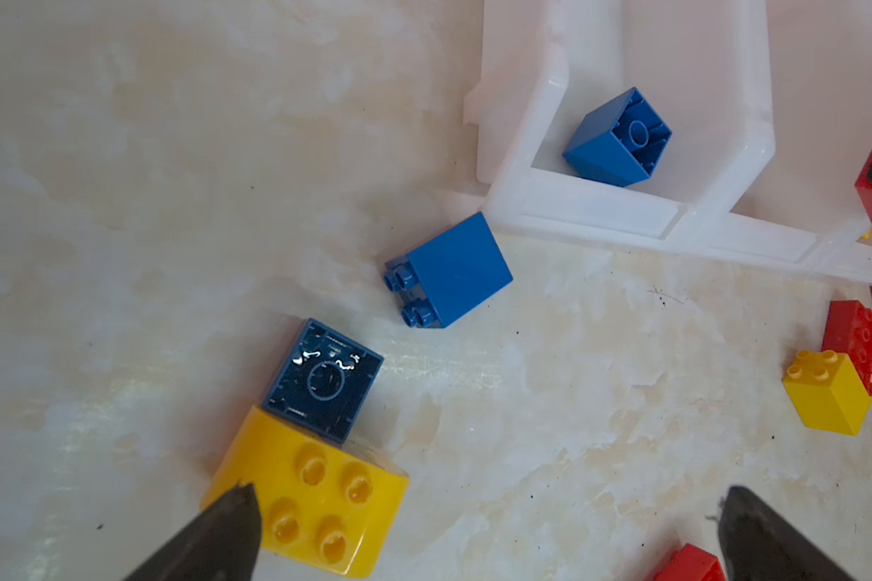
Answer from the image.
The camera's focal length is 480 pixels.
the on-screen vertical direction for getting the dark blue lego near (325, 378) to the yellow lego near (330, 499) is down
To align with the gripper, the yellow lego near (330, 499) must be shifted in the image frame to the right.
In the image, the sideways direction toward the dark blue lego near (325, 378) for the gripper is left.
